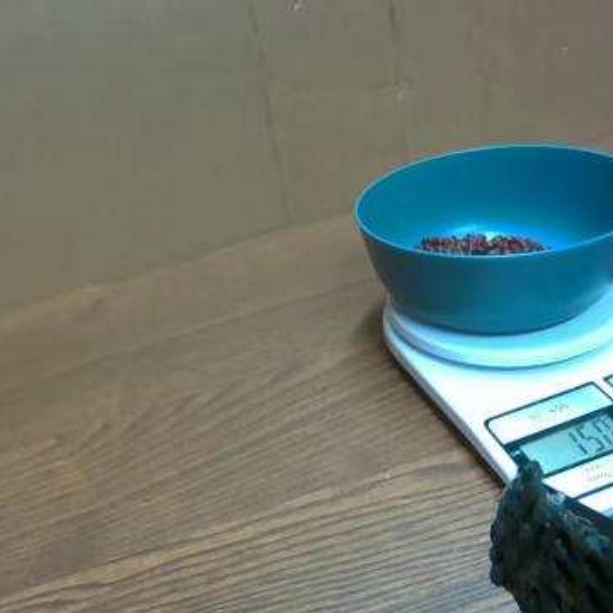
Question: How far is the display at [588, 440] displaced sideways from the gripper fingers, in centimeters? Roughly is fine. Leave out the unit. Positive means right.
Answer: 17

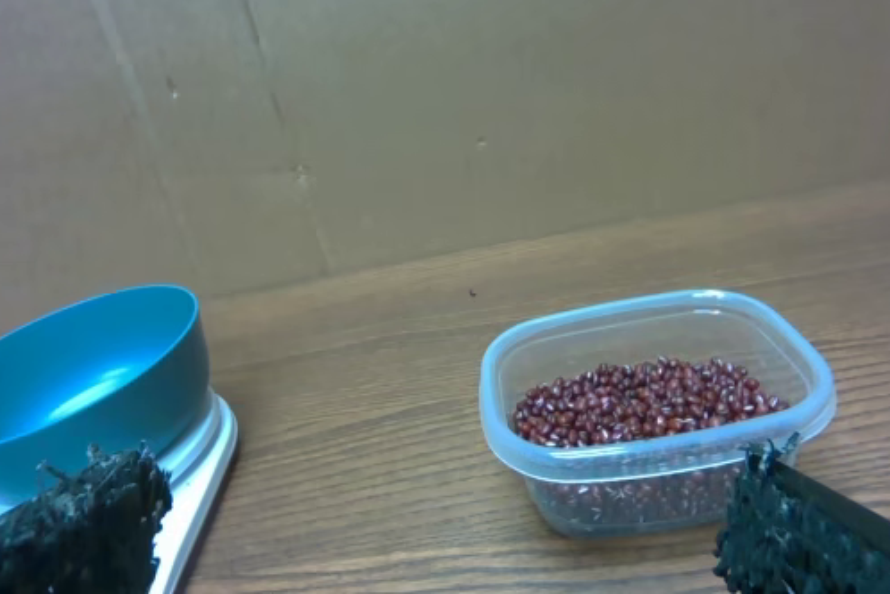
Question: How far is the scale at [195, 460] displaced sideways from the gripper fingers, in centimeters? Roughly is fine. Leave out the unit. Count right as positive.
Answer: -16

